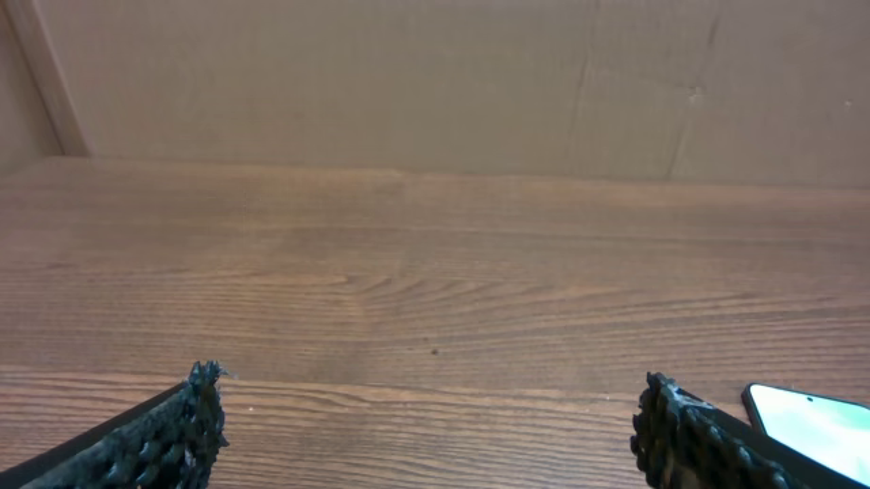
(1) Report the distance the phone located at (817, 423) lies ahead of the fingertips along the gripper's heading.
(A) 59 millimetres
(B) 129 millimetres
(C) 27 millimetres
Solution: (B) 129 millimetres
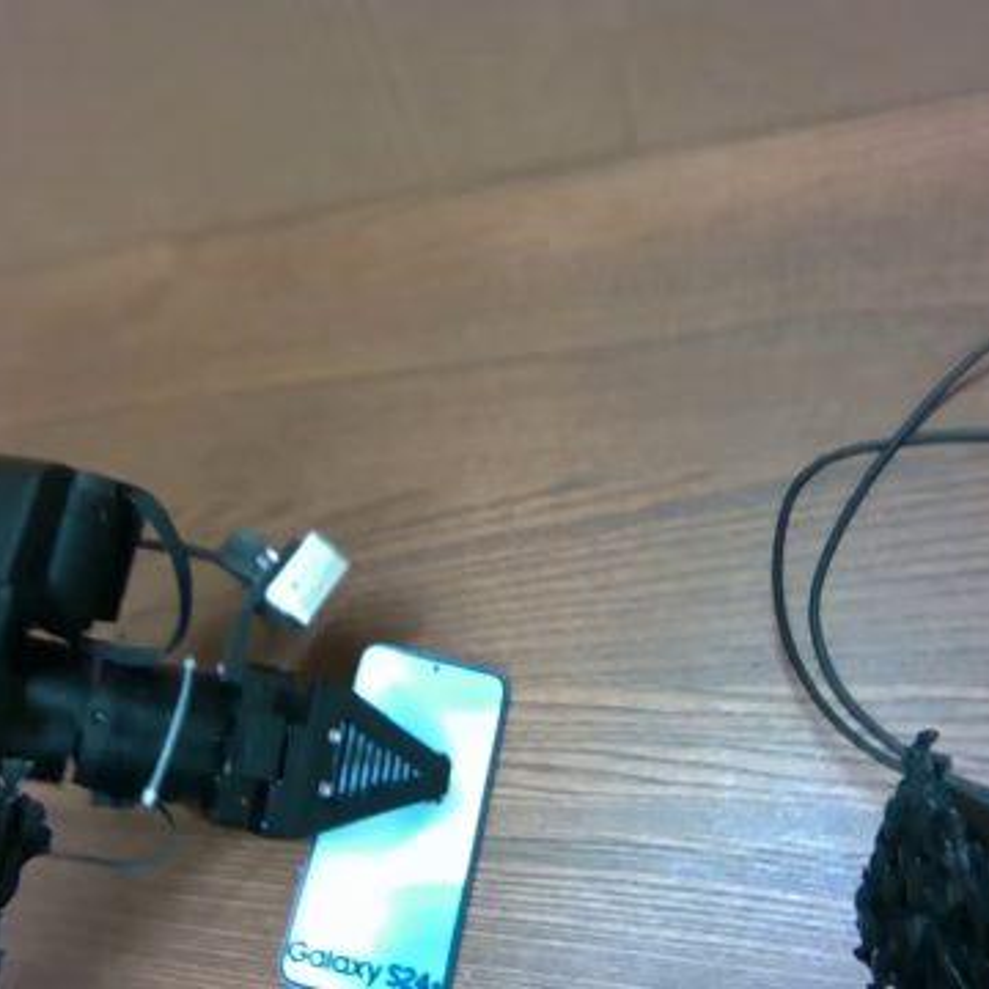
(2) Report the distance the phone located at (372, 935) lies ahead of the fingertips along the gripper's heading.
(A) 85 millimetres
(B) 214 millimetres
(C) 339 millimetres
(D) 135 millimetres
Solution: (B) 214 millimetres
